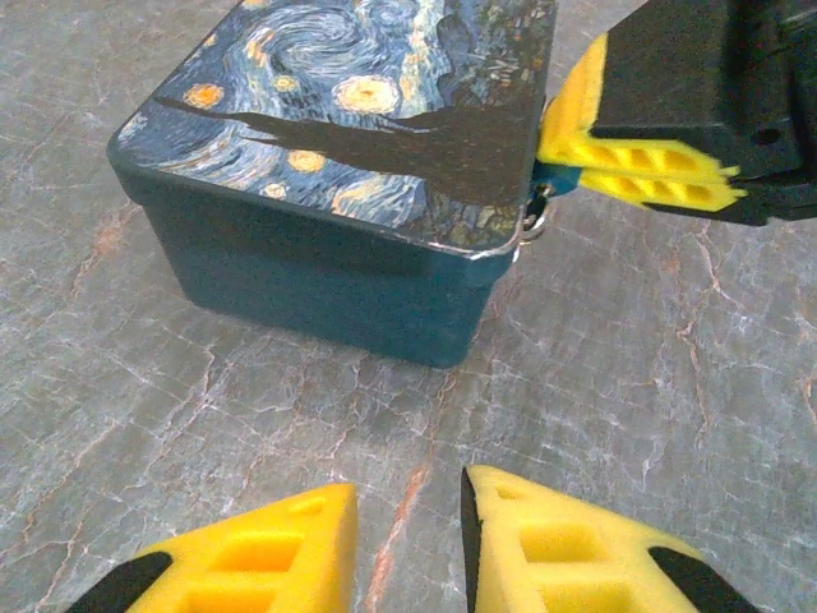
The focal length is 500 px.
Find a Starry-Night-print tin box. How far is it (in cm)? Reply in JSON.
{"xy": [332, 275], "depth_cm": 16.5}
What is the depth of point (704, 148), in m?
0.125
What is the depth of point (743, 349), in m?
0.255
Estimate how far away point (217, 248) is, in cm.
16.8
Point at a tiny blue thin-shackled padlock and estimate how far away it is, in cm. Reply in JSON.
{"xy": [557, 178], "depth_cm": 17.3}
